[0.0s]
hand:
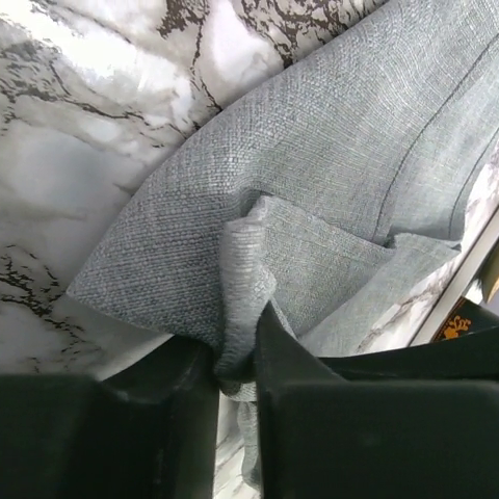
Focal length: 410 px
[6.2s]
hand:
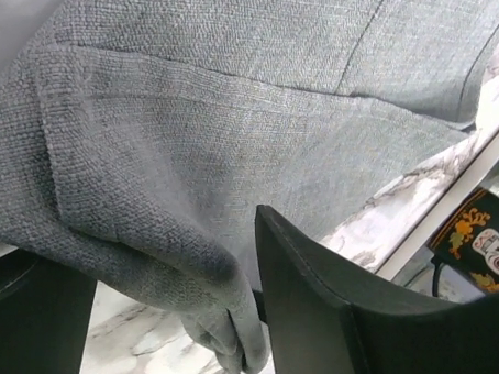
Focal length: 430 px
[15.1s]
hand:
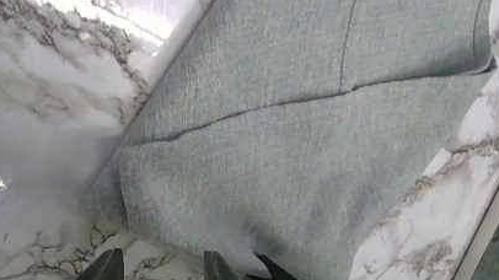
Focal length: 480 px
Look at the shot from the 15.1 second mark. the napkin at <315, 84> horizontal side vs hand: Right
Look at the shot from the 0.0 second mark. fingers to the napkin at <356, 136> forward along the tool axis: 5.0 cm
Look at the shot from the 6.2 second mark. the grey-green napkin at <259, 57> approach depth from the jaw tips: 3.9 cm
